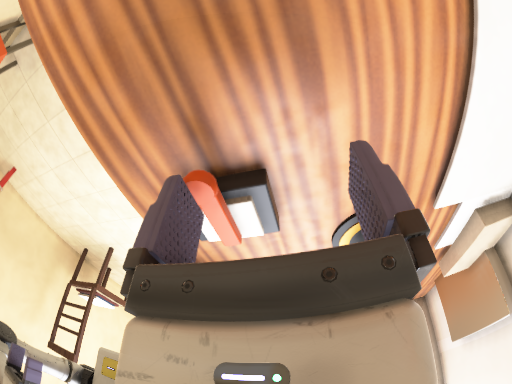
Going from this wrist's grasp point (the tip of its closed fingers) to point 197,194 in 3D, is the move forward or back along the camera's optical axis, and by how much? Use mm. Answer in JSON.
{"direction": "forward", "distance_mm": 29}

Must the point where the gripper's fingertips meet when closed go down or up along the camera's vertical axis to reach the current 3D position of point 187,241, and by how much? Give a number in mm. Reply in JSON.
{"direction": "down", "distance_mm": 33}

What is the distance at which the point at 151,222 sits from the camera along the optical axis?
10.1 centimetres

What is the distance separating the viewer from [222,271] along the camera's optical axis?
0.222ft

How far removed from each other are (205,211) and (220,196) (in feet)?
0.06

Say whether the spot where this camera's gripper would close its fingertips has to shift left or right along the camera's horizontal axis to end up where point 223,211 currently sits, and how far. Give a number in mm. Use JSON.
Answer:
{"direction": "left", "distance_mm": 33}

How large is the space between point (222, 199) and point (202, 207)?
0.057 ft

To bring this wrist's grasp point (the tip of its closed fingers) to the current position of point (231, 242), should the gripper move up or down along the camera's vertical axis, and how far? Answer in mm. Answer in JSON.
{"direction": "down", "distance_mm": 53}

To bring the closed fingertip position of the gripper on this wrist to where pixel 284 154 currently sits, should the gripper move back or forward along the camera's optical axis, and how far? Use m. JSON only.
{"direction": "forward", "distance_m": 0.062}

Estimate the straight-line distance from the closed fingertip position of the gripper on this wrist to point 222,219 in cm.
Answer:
7.3

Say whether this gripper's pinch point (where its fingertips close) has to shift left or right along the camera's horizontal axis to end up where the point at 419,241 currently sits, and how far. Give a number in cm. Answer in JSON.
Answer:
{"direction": "right", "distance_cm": 4.9}

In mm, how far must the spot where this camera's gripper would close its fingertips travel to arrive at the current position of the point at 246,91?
72

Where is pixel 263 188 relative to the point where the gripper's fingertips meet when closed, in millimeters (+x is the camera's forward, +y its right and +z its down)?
(60, -1, 2)

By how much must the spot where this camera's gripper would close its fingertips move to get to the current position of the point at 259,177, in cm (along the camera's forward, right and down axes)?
(6.4, -0.4, -0.7)

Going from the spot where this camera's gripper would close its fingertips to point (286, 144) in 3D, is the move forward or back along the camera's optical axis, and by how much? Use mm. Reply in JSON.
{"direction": "forward", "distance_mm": 55}

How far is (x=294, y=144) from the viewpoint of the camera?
18.6 cm

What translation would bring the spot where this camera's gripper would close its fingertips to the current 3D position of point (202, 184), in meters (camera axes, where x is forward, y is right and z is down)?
(0.022, -0.043, 0.000)

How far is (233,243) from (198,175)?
0.288 ft

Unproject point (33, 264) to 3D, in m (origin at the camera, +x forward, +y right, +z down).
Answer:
(1.578, -2.454, 0.800)

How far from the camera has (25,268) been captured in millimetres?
1458
